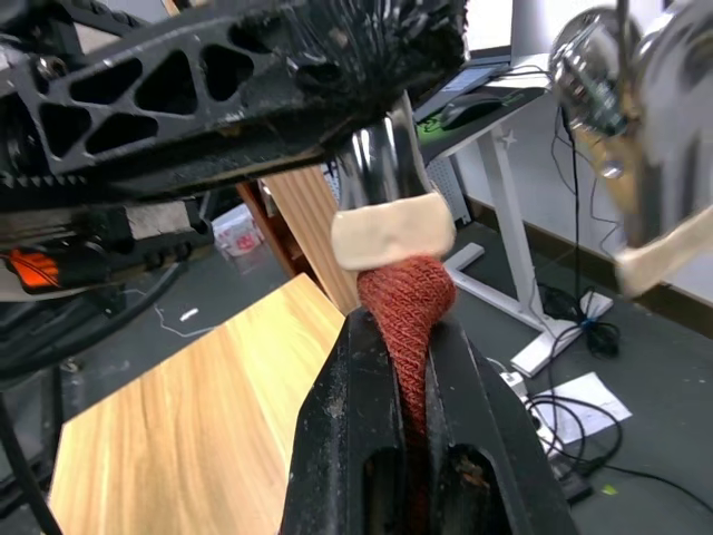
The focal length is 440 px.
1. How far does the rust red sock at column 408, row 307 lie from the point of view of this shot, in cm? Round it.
Estimated at 7 cm.
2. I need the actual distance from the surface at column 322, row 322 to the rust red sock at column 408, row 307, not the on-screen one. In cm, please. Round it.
36 cm
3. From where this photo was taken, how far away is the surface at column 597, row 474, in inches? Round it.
It's roughly 32 in from the lens.
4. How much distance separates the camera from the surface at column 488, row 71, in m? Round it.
Estimated at 0.95 m.
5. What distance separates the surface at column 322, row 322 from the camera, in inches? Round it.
Its depth is about 17 in.
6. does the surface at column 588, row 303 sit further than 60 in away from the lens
no
